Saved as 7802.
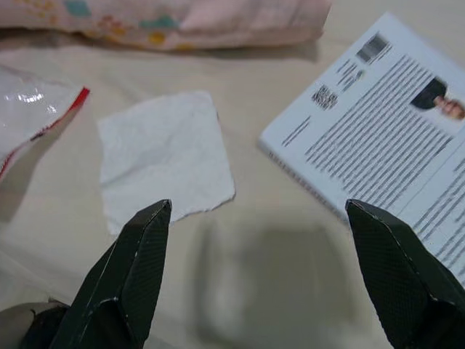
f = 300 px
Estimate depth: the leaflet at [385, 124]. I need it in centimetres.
About 21.2 centimetres.
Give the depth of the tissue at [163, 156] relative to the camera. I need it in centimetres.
About 22.8 centimetres.
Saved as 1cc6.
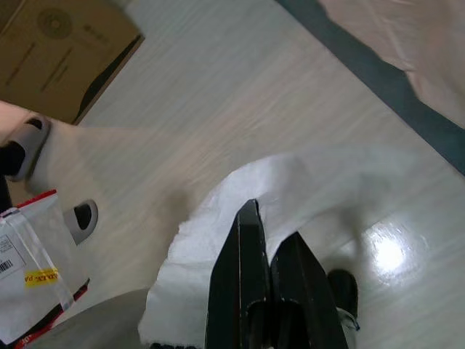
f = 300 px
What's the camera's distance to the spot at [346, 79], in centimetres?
About 65.8 centimetres.
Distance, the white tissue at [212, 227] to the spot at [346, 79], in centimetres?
About 64.3 centimetres.
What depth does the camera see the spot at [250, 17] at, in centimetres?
About 82.5 centimetres.
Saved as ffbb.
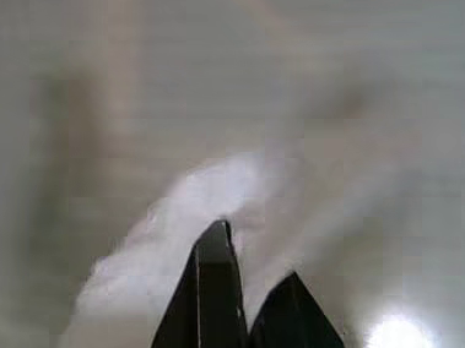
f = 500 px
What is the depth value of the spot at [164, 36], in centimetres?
About 81.1 centimetres.
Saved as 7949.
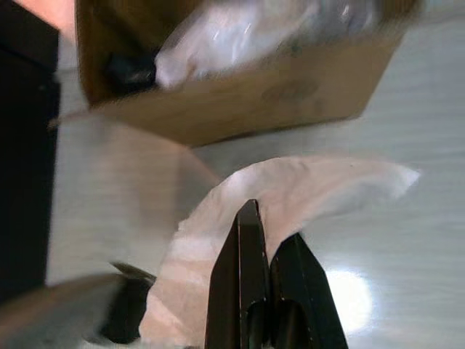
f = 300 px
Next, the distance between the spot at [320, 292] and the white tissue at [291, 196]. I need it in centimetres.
About 3.3 centimetres.
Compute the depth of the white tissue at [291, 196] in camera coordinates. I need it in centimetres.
About 9.6 centimetres.
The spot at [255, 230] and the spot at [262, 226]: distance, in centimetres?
About 0.4 centimetres.
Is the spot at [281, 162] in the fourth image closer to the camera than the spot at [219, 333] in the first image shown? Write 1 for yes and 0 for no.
1
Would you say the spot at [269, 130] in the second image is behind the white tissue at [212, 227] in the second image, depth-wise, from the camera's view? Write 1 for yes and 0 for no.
1
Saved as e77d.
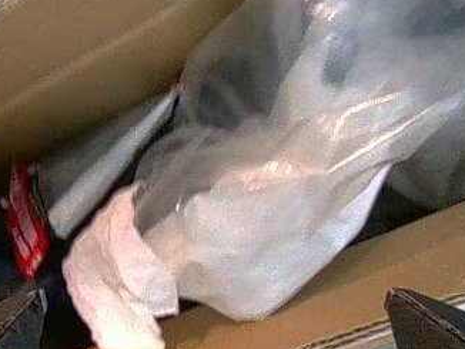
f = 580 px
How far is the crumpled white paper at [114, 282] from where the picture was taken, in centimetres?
About 30.5 centimetres.
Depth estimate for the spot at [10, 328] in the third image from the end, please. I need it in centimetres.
About 77.5 centimetres.
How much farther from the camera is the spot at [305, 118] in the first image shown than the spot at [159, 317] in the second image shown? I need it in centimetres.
13.0 centimetres.
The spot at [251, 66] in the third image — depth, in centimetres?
About 80.5 centimetres.
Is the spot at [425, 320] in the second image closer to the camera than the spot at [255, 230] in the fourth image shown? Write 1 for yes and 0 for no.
0
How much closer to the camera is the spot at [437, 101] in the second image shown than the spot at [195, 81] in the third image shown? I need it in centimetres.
35.7 centimetres.
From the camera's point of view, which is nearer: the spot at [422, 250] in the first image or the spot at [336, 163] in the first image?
The spot at [422, 250] in the first image.
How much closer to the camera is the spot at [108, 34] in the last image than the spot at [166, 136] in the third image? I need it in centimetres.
42.7 centimetres.
